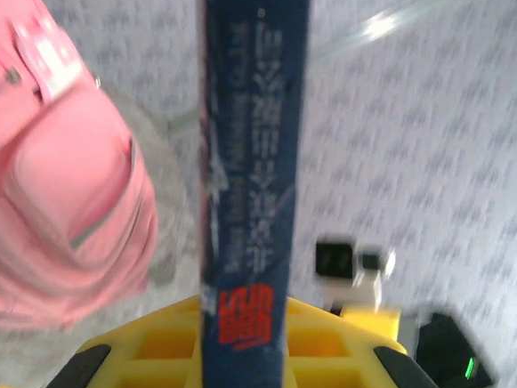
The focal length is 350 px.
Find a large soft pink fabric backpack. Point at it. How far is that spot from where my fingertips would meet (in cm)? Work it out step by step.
Where the fingertips would meet: pixel (241, 310), depth ≈ 9.3 cm
Large soft pink fabric backpack: pixel (52, 214), depth ≈ 30.2 cm
Forward = object depth − fingertip depth = 30.2 − 9.3 = 20.9 cm
Right of the fingertips ≈ -16.1 cm
Down from the fingertips ≈ -0.4 cm
Straight-line distance = √(forward² + right² + down²) = √(20.9² + (-16.1)² + (-0.4)²) = 26.4 cm
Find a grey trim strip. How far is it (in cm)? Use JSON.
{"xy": [76, 241], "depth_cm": 31.8}
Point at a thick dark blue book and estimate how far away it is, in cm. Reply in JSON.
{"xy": [254, 5], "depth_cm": 4.0}
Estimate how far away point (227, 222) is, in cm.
4.6
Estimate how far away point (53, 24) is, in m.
0.40
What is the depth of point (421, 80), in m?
0.79
